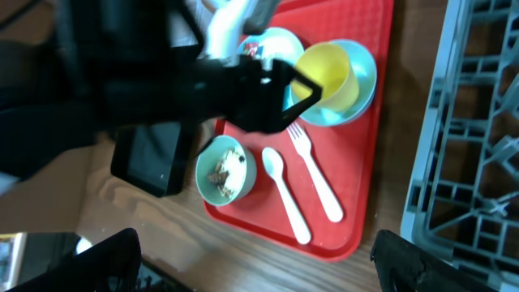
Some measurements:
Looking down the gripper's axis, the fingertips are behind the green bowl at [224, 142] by 37 cm.
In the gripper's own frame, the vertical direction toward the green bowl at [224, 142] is down.
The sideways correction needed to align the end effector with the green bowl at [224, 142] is 6 cm left.
